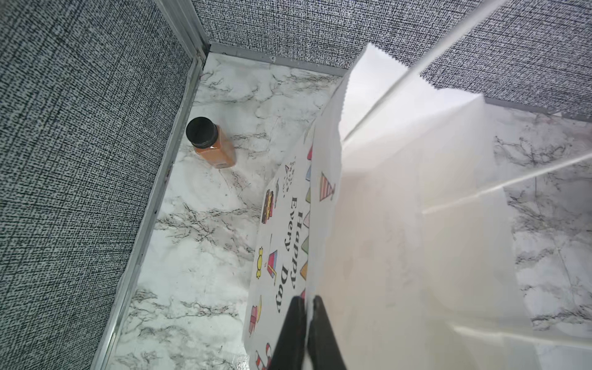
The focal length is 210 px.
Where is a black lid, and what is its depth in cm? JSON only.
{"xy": [200, 131], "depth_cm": 30.6}
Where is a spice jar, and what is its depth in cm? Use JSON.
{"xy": [212, 145], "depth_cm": 31.8}
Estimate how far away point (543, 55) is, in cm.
37.0
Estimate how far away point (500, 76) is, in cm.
41.7
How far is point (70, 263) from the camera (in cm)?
32.2
